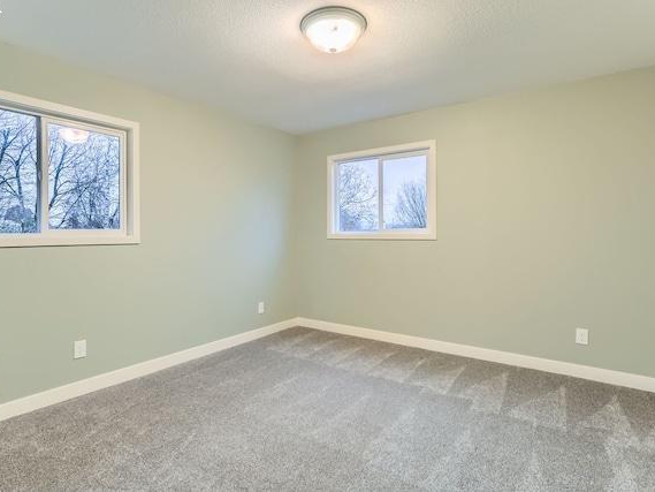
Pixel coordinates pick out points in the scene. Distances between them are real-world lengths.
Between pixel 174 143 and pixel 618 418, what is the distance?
149 inches

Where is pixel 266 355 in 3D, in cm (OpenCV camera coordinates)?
(-58, 103, 341)

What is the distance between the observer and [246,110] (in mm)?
3510

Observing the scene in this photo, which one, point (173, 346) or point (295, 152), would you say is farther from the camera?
point (295, 152)

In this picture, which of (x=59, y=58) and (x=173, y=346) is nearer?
(x=59, y=58)

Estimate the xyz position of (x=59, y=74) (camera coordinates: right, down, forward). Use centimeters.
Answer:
(-183, -117, 242)

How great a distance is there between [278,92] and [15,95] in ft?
5.87

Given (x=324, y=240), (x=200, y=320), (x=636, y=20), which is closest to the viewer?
(x=636, y=20)

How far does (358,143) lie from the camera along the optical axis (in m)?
4.03

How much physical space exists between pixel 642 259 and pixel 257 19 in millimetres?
3083

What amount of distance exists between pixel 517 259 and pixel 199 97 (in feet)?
10.2

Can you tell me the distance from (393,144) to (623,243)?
2.11 m

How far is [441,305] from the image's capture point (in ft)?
11.6

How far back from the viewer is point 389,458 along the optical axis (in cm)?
186

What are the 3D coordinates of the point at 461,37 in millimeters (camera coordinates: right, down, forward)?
(805, -1261, 2217)

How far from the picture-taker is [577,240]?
292 centimetres

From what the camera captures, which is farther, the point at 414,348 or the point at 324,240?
the point at 324,240

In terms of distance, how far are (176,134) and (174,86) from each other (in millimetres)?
413

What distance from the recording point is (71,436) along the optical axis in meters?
2.00

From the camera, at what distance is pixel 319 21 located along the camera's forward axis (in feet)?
6.44

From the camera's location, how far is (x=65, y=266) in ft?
8.16

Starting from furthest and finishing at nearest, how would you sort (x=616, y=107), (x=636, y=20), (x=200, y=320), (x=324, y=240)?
(x=324, y=240)
(x=200, y=320)
(x=616, y=107)
(x=636, y=20)

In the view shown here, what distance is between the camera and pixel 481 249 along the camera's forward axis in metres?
3.33
